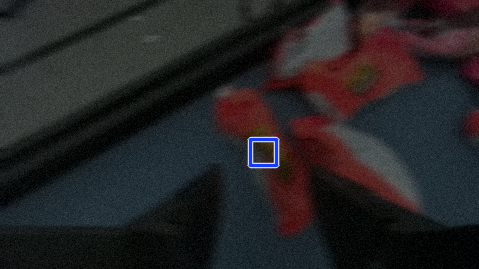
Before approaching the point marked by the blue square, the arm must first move 0.1 centimeters right and 0.7 centimeters up.
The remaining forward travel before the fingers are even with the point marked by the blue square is 1.3 centimeters.
